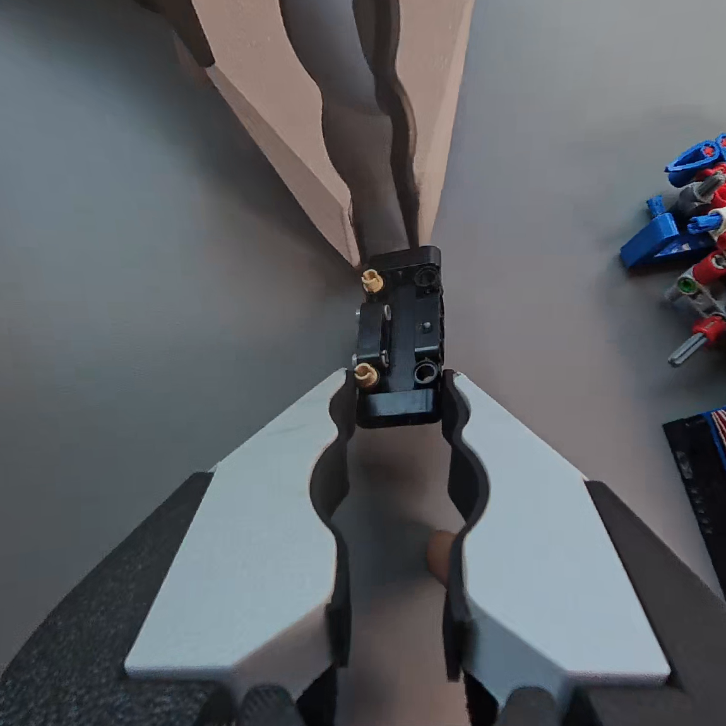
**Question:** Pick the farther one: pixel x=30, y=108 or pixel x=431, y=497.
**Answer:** Measured from the camera, the farther of pixel x=30, y=108 and pixel x=431, y=497 is pixel x=30, y=108.

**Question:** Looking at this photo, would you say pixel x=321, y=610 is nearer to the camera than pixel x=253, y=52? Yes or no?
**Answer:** yes

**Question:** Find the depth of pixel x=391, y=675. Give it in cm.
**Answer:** The z-distance from the camera to pixel x=391, y=675 is 13.4 cm.

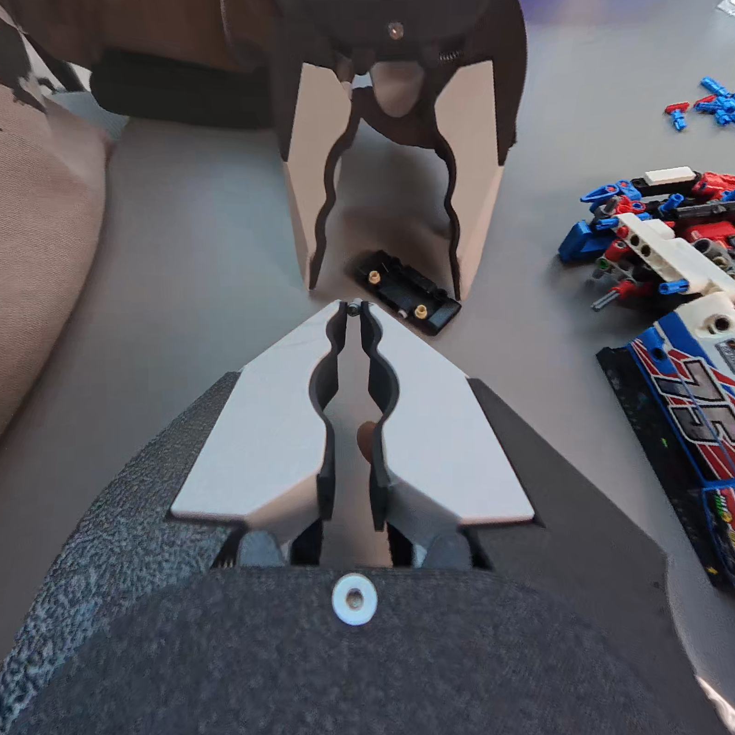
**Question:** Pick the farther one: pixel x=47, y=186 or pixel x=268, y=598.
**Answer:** Measured from the camera, the farther of pixel x=47, y=186 and pixel x=268, y=598 is pixel x=47, y=186.

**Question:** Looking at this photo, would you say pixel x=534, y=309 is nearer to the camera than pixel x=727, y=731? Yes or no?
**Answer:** no

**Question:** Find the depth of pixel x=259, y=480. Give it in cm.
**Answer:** The z-distance from the camera to pixel x=259, y=480 is 7.0 cm.

